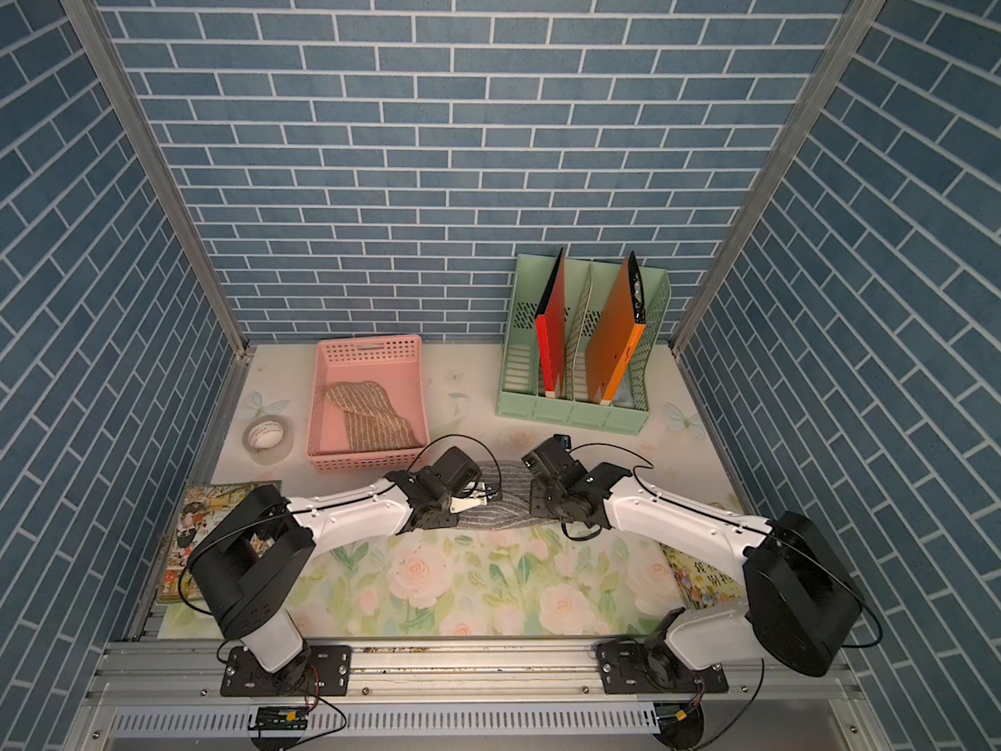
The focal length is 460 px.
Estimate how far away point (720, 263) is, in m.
1.054
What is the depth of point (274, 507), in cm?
47.9
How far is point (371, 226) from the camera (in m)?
1.005
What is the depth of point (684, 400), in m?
1.132
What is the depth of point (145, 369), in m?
0.878
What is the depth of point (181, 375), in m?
0.998
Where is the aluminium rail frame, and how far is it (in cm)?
(410, 694), 74.5 cm
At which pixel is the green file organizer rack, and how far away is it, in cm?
(520, 395), 102.8 cm
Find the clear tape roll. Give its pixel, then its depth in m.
(268, 437), 1.037 m
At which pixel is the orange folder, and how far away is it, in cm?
(617, 335), 84.8 cm
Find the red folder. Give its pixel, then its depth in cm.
(552, 323), 88.9 cm
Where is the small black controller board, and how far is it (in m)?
(265, 716), 0.726 m
